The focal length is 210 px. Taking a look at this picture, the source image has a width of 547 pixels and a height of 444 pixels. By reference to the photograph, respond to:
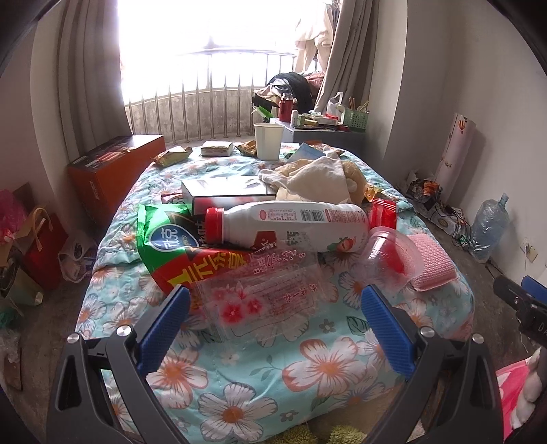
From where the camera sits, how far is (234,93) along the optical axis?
74.85 inches

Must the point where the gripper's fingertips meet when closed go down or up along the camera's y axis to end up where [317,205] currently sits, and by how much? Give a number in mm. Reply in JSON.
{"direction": "up", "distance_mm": 64}

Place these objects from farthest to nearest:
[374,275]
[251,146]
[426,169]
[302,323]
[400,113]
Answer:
[426,169] > [400,113] > [251,146] > [374,275] > [302,323]

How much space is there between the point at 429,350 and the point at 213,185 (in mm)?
288

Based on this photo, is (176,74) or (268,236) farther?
(176,74)

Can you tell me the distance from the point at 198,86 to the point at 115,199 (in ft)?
5.383

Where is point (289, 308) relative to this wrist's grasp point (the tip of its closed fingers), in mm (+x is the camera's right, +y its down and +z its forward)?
(16, 44, 69)

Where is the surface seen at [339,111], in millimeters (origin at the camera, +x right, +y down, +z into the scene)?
(437, -789, 1190)

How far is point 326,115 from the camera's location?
50.09 inches

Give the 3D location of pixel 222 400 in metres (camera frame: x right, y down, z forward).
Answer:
(-0.044, 0.147, 0.133)

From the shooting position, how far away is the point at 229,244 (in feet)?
0.722

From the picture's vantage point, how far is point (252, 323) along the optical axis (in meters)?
0.185

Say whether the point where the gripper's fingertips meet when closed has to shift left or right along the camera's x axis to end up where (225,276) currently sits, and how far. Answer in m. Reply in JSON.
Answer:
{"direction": "left", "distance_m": 0.044}

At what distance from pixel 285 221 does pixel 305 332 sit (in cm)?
11.8

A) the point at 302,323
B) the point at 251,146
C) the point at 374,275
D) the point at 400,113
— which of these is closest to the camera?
the point at 302,323

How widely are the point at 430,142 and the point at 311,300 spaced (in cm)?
185.9

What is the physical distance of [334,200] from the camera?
11.47 inches

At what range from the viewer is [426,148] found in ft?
4.313

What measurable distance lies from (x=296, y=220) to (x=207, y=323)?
14.1 centimetres

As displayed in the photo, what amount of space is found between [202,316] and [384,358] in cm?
19.3

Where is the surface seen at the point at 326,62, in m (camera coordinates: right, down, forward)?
(0.517, -1.634, 1.514)

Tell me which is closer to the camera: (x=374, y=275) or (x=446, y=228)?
(x=374, y=275)

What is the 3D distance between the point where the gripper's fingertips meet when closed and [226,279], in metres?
0.071

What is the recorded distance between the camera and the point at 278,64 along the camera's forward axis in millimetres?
1782

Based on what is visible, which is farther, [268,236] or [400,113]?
[400,113]

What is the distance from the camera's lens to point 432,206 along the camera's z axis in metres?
1.159

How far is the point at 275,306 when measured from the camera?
19.5cm
